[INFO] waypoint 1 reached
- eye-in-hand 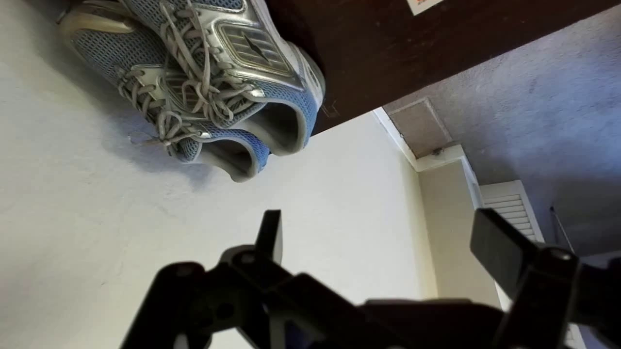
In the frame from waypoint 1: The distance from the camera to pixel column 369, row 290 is 37 inches.
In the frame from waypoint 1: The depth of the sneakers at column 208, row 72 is 13 inches.
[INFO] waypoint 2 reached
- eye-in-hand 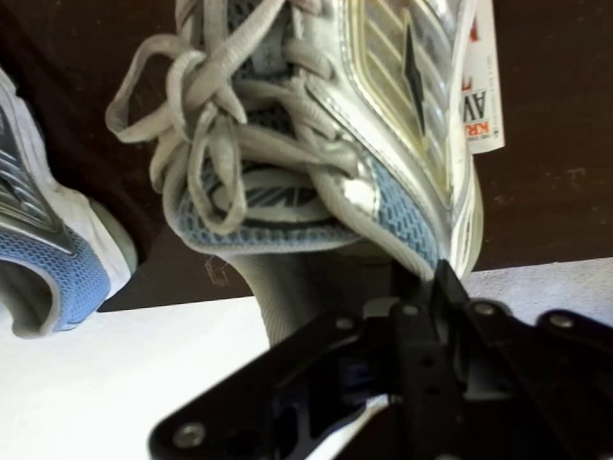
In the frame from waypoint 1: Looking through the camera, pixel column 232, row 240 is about 22 inches away.
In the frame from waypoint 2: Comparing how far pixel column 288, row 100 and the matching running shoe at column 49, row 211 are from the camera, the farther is the matching running shoe at column 49, row 211.
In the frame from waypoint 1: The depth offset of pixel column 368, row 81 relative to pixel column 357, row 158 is -27 inches.
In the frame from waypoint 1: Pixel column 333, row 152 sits 39 inches from the camera.
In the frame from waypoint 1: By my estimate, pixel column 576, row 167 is 74 inches from the camera.
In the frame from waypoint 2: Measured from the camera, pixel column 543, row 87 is 11 inches away.
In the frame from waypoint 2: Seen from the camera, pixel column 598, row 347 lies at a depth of 4 inches.
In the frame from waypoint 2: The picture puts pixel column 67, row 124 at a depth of 15 inches.
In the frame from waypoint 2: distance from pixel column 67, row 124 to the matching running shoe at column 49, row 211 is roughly 3 inches
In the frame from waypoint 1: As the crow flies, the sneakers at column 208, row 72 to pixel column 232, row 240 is 12 inches.
